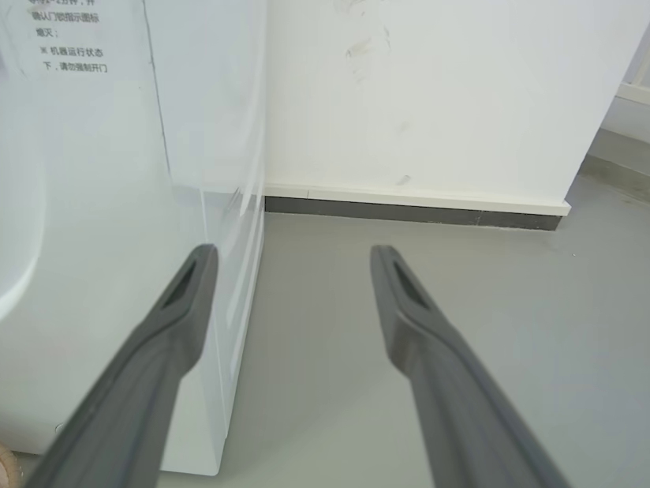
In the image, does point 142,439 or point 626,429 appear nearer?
point 142,439

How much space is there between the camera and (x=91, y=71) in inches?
6.59

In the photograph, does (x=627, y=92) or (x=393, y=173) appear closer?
(x=393, y=173)

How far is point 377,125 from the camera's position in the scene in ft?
2.664

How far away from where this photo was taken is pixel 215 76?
0.289 metres

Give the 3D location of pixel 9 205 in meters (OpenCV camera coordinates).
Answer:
(-0.206, -0.025, 0.233)

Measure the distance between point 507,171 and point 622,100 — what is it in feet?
2.398

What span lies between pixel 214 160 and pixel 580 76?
78.2 centimetres

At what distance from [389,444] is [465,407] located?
513 millimetres

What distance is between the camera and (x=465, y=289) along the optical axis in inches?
30.44

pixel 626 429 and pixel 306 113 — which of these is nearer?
pixel 626 429

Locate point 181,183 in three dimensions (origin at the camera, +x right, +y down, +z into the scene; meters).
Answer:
(-0.086, -0.036, 0.224)

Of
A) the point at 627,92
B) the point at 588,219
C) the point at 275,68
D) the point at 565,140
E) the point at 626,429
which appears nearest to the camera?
the point at 626,429

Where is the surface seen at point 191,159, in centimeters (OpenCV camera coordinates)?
(-8.5, -5.4, 23.8)

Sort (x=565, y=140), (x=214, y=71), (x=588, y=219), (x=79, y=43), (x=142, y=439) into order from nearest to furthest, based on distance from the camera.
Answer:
1. (x=142, y=439)
2. (x=79, y=43)
3. (x=214, y=71)
4. (x=565, y=140)
5. (x=588, y=219)

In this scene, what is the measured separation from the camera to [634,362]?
0.659 metres

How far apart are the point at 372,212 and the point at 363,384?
17.62 inches

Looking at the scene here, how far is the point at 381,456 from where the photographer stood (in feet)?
1.669

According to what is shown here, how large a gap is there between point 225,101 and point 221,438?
372 millimetres

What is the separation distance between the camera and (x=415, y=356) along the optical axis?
3.37 inches

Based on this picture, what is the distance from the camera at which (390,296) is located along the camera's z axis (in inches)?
3.72

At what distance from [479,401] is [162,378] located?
0.058 metres

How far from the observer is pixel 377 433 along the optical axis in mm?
533
